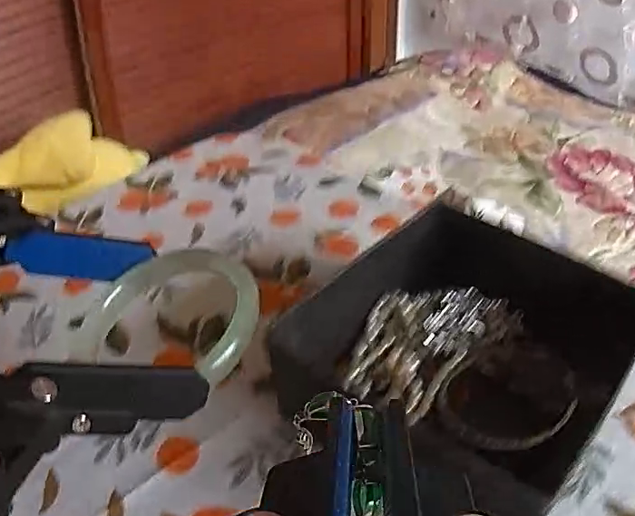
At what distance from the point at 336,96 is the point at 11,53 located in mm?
662

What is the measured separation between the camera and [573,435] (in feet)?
0.634

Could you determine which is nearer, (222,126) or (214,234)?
(214,234)

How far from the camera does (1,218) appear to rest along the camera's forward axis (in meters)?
0.185

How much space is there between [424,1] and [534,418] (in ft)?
7.410

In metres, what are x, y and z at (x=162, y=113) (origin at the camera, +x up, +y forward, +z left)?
(0.275, 1.017, 0.297)

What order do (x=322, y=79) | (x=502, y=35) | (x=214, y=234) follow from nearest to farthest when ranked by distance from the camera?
(x=214, y=234)
(x=322, y=79)
(x=502, y=35)

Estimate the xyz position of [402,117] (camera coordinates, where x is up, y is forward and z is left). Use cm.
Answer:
(28.6, 110.0, -16.8)

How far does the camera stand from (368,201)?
39.1 cm

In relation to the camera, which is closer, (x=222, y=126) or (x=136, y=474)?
(x=136, y=474)

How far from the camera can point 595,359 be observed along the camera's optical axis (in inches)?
9.54

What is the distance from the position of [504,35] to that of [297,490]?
2223mm

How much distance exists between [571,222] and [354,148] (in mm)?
396

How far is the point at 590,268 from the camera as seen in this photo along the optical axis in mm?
237

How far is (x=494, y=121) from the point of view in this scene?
1180 mm

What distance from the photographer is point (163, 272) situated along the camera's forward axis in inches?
8.34

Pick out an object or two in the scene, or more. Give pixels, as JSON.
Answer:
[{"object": "box", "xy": [316, 340]}, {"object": "green-stone necklace", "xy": [370, 494]}, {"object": "bangle", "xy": [239, 322]}]

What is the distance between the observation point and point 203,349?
0.956 ft
